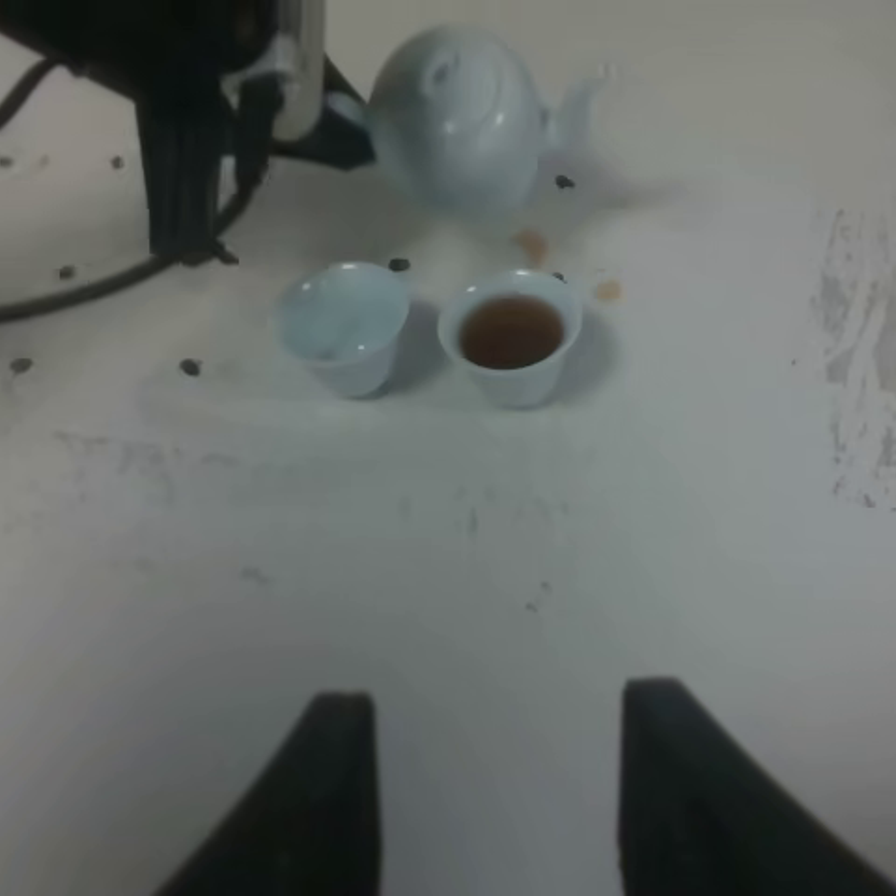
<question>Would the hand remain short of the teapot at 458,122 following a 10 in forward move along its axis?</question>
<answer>yes</answer>
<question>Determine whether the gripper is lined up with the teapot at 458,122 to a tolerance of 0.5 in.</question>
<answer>no</answer>
